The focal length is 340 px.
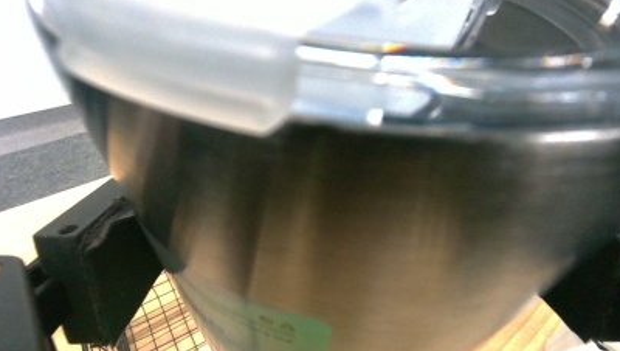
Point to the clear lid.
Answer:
(216,61)

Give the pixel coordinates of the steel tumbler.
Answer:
(355,230)

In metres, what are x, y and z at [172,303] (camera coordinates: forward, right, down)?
(0.287, -0.117, 0.109)

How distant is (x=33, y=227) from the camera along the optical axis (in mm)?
338

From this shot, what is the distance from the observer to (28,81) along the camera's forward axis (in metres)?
1.435

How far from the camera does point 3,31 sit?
1.310m

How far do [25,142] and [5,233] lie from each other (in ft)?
4.831

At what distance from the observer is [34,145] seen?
144.2 cm

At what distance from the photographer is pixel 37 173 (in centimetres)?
131.8

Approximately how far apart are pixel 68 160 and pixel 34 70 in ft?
1.383

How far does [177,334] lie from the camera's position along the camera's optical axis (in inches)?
10.53

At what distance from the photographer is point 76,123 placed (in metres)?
1.570

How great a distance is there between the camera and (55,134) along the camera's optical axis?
1.501 metres

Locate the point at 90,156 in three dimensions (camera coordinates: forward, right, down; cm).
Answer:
(141.8, -92.4, -8.2)
